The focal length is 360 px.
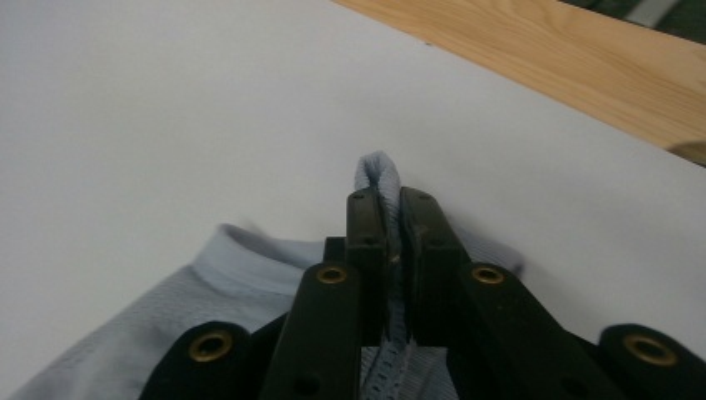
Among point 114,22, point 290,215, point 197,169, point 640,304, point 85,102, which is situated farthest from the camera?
point 114,22

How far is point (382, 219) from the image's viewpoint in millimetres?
93

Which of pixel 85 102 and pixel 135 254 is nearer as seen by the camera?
pixel 135 254

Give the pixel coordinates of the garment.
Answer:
(378,177)

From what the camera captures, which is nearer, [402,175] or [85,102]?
[402,175]

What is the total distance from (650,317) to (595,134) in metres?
0.082

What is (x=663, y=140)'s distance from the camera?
0.585 feet

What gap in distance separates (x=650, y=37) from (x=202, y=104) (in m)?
0.271

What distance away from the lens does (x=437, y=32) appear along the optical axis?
246mm

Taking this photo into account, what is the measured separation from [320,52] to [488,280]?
7.72 inches

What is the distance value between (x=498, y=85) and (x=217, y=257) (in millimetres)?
164

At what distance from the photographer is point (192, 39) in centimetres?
25.8

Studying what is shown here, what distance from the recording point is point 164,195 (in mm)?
190

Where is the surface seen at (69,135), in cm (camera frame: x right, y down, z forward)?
(-18.0, -4.0, 22.8)

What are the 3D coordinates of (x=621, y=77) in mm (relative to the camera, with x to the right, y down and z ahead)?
(152, -69, 202)

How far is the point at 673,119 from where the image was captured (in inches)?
7.22

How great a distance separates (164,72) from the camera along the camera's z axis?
244mm

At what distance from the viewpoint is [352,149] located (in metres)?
0.184
